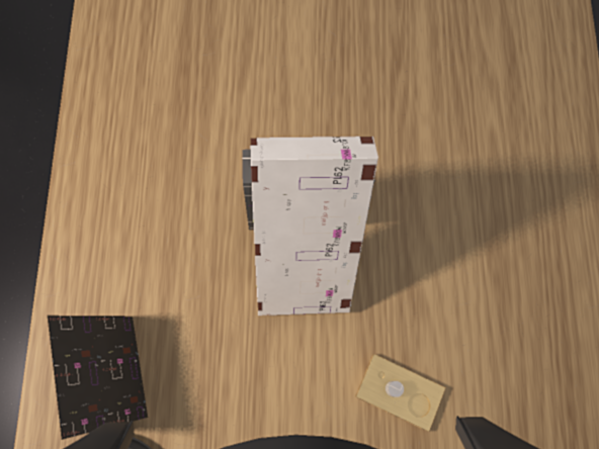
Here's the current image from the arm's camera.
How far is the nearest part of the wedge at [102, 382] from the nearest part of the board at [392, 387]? approx. 249 millimeters
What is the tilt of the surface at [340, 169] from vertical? approx. 26°
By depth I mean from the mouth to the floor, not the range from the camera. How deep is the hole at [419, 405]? approx. 5 millimeters
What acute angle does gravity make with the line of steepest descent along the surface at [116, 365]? approx. 27°
